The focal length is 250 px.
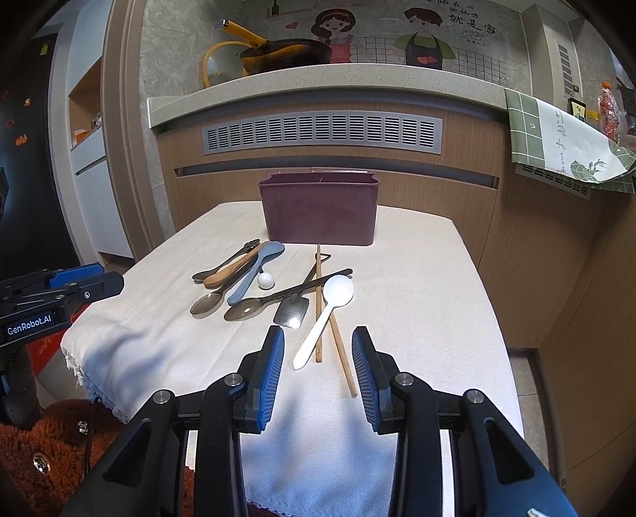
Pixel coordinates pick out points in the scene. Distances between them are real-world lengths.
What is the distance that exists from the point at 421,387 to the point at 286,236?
0.354 metres

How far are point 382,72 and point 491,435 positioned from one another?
53.5 cm

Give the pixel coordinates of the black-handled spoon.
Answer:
(279, 298)

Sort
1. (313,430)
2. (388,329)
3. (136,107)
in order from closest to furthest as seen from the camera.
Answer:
(313,430) < (388,329) < (136,107)

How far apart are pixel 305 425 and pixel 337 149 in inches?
19.90

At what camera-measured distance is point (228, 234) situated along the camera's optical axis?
0.452 metres

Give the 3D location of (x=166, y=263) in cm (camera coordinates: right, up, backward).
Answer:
(-26.6, 1.2, -37.5)

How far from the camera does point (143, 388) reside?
17.5 cm

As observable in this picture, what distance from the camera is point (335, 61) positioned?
779mm

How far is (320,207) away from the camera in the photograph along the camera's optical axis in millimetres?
361

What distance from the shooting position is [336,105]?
433 millimetres

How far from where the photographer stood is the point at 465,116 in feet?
1.193

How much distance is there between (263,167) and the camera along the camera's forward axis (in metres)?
0.562

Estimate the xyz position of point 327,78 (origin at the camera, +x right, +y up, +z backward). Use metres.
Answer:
(0.022, 0.386, -0.384)

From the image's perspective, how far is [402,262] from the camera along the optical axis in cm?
34.6

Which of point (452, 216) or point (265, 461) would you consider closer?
point (265, 461)

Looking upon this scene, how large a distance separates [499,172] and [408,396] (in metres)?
0.560

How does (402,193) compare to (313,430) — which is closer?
(313,430)
